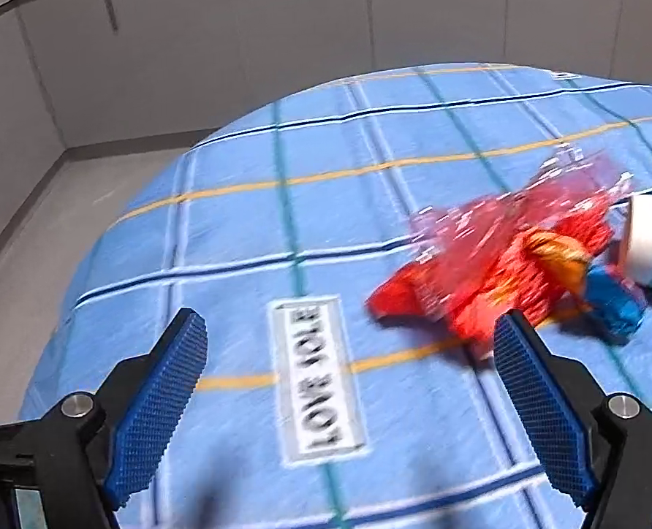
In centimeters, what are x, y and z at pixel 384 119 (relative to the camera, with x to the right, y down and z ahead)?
(5.1, -12.7, 38.1)

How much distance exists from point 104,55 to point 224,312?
146.0cm

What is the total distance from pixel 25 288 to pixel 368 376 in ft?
4.384

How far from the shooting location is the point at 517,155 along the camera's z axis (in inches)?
13.09

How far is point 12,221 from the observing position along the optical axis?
131.0 centimetres

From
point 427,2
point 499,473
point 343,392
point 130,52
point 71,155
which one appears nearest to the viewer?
point 499,473

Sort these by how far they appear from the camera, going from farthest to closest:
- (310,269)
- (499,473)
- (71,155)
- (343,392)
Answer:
(71,155)
(310,269)
(343,392)
(499,473)

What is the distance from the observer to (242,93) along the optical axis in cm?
141.0

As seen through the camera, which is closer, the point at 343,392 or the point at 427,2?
the point at 343,392

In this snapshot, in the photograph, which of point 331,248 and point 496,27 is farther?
point 496,27

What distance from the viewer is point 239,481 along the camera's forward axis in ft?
0.597

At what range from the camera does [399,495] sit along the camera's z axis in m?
0.174

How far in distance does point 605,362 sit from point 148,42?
1.511m

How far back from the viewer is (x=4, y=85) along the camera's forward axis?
1.175 meters

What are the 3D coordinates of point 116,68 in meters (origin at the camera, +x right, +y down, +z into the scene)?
(-0.741, -0.653, 1.340)

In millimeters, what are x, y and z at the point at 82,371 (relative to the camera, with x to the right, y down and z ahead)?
(-140, 66, 230)

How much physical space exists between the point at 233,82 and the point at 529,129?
4.036 ft

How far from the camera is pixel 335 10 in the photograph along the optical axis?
118.5 centimetres

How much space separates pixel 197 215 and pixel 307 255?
3.53 inches

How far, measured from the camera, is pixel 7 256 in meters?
1.272

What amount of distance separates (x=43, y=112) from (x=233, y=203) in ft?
5.199

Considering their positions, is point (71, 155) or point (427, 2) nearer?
point (427, 2)

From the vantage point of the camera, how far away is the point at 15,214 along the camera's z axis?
132.2 centimetres
